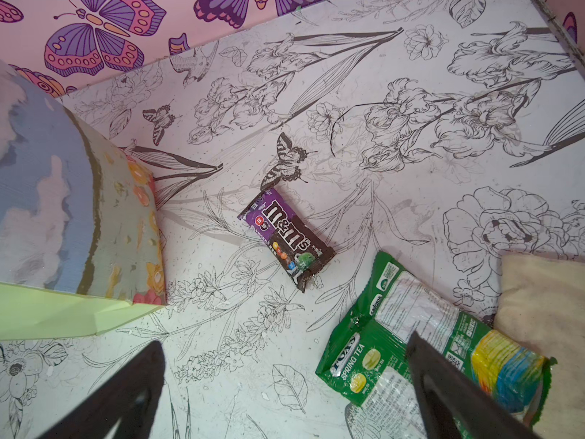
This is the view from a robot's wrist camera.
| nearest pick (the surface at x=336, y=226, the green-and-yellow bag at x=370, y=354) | The green-and-yellow bag at x=370, y=354. |
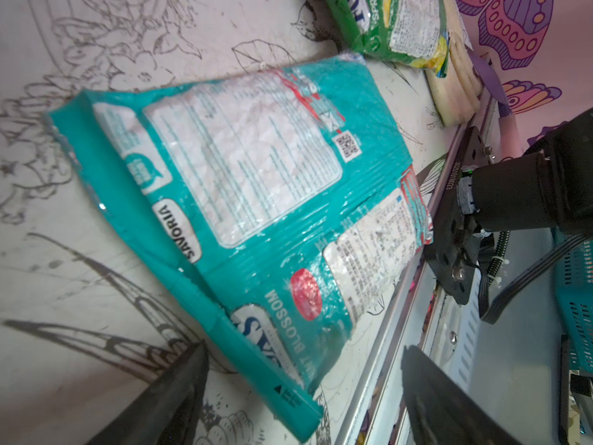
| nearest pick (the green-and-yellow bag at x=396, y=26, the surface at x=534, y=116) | The green-and-yellow bag at x=396, y=26. |
